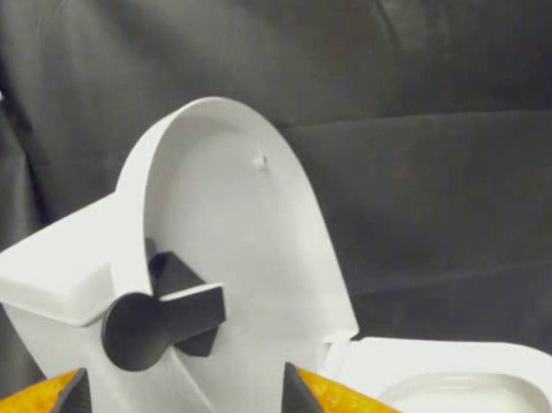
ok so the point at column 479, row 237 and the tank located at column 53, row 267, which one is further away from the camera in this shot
The point at column 479, row 237.
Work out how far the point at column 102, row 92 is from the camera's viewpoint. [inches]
22.6 in.
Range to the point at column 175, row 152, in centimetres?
31.2 cm.
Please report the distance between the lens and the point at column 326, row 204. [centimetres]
66.4 cm.
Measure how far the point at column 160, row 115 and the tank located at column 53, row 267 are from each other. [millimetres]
438 mm.
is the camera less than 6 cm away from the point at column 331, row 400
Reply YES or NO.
NO.
